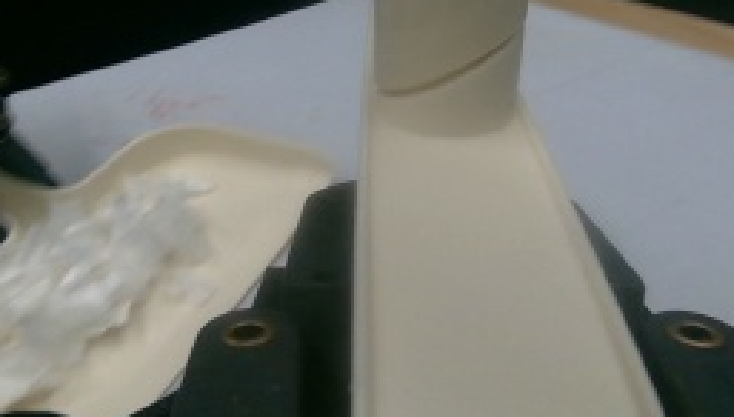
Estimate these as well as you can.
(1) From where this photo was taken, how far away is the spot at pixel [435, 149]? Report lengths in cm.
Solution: 10.3 cm
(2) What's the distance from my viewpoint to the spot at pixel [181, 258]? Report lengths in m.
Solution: 0.282 m
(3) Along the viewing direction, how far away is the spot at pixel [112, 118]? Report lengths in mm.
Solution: 417 mm
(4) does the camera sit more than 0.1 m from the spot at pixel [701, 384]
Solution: no
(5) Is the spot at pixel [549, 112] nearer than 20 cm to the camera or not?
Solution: no
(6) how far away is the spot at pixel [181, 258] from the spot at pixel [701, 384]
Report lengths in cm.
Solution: 24.9 cm
